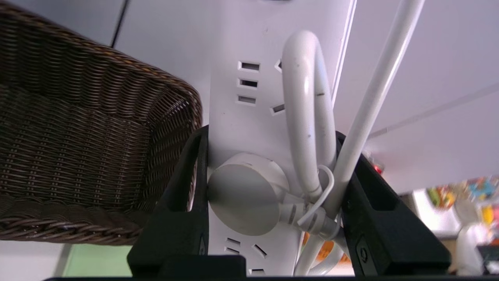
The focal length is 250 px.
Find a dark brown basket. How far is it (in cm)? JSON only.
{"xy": [101, 114], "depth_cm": 34.7}
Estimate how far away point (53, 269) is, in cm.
26.9
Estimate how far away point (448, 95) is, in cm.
36.6
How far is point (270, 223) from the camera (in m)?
0.106
